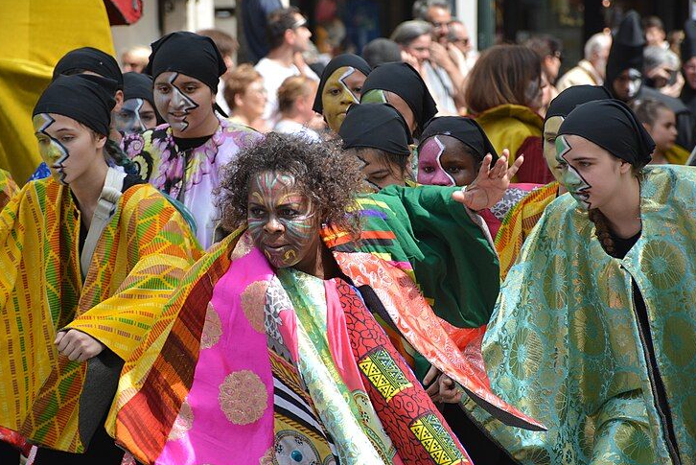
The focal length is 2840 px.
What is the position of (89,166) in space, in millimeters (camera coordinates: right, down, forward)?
(-1013, -259, 11123)

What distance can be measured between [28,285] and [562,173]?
2.23 metres

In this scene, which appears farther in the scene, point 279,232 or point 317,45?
point 317,45

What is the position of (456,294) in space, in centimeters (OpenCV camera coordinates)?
(43, 24, 1112)

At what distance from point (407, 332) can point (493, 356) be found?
72cm

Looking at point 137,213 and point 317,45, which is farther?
point 317,45

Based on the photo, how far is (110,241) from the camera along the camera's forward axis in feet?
36.0

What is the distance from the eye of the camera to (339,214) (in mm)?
10024

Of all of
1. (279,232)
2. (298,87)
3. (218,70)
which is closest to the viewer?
(279,232)

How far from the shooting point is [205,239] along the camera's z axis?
1252 cm

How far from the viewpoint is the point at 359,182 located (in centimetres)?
1025

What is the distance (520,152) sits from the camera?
49.0ft

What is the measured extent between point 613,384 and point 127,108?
5.35 m

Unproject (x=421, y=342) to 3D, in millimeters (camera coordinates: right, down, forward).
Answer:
(255, 383, 9852)

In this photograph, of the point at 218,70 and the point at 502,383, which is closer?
the point at 502,383

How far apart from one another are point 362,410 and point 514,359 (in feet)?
4.11

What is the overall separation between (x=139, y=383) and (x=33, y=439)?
48.1 inches

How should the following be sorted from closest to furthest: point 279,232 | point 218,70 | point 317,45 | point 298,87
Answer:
point 279,232 → point 218,70 → point 298,87 → point 317,45

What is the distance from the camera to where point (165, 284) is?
1058 centimetres

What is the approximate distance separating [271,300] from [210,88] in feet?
11.2

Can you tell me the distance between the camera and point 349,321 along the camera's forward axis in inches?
379

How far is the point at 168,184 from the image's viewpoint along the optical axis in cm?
1282

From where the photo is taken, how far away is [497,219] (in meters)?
12.7
